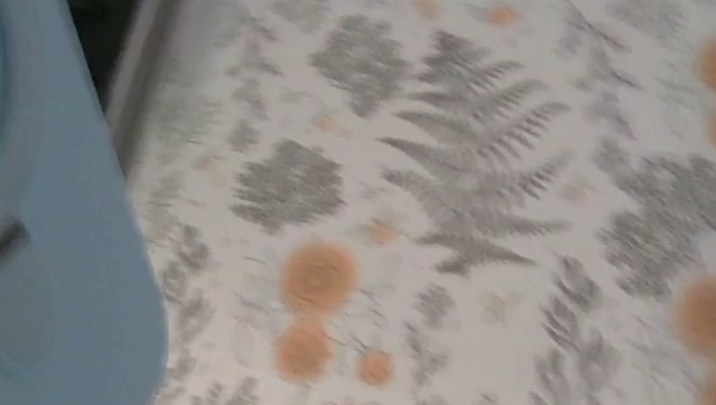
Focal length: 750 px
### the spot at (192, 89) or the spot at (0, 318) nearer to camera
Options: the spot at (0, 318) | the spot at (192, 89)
the spot at (0, 318)

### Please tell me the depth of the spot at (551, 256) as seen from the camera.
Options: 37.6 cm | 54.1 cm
37.6 cm

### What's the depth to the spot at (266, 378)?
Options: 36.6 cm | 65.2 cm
36.6 cm

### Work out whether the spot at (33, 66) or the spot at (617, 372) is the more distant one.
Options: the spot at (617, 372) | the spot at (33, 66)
the spot at (617, 372)

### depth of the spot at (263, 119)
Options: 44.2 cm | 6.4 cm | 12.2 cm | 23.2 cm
44.2 cm

